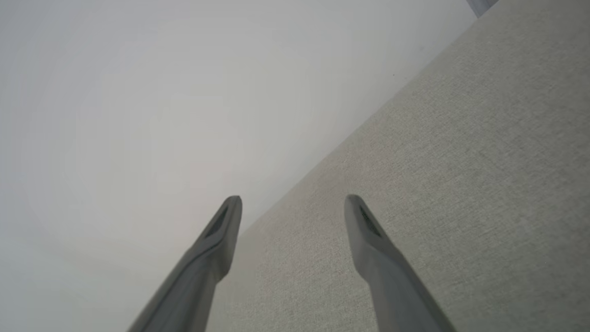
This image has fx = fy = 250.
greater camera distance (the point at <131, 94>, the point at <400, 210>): The point at <131, 94>.
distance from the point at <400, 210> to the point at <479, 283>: 8.3 cm.
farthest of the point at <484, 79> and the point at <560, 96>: The point at <484, 79>.
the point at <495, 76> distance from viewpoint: 24.2 cm.
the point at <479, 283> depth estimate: 16.4 cm.
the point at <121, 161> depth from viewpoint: 60.4 cm.
